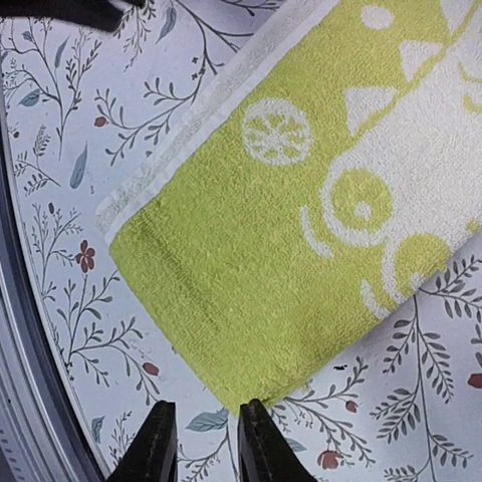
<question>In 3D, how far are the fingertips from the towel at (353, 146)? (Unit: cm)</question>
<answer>Distance is 11.1 cm.</answer>
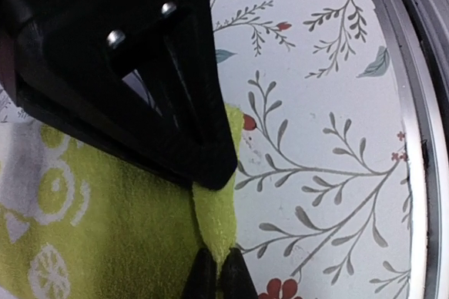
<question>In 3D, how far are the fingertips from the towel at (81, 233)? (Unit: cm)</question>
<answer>Distance is 6.9 cm.</answer>
